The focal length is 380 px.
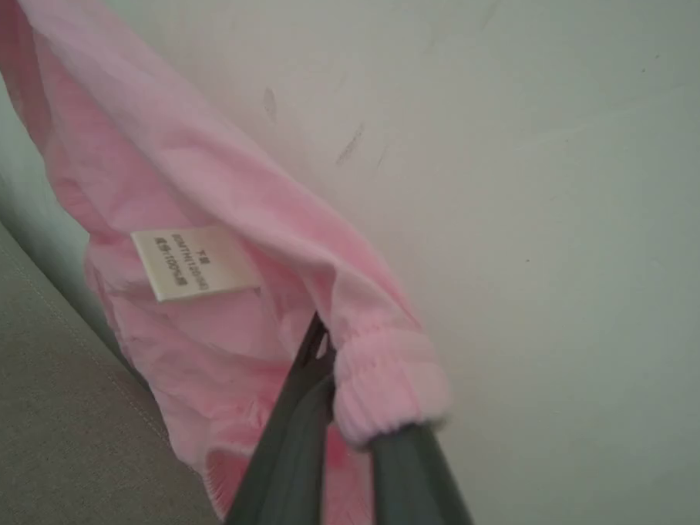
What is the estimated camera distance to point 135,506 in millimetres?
271

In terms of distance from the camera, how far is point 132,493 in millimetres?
277

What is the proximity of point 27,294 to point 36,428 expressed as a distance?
0.514ft

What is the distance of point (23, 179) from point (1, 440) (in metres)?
0.385

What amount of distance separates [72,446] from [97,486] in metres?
0.038

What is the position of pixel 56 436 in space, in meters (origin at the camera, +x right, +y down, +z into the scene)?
(-0.224, 0.133, 0.282)

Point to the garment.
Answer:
[182,178]

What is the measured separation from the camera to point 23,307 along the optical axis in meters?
0.355

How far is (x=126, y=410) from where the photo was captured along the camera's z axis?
1.068ft

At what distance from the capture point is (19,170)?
0.496m

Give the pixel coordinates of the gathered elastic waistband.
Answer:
(387, 385)

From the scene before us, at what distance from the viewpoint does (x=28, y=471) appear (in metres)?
0.257

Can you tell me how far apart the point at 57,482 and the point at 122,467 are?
1.64 inches

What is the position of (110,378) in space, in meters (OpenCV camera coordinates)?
(-0.219, 0.106, 0.343)

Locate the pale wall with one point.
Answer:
(590, 216)

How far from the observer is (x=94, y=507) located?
0.847 ft

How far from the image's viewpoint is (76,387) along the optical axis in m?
0.319
